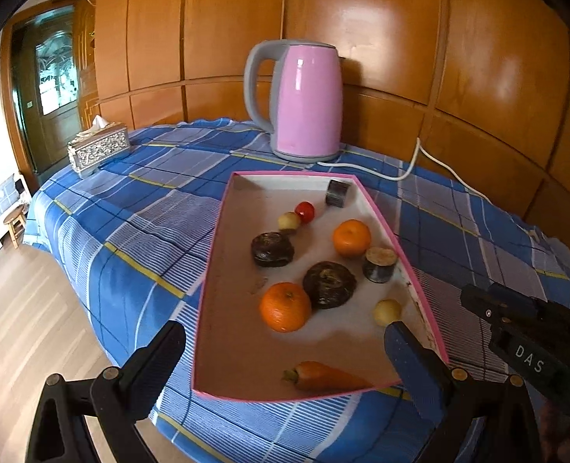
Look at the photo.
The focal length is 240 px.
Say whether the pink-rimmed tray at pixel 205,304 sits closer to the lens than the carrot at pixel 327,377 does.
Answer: No.
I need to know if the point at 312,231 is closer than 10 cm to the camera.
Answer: No.
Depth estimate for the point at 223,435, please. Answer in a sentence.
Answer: From where the picture was taken, the point at 223,435 is about 16.3 cm away.
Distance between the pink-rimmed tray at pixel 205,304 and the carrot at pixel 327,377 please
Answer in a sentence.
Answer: A string stretched from the pink-rimmed tray at pixel 205,304 to the carrot at pixel 327,377 would measure 11.0 cm.
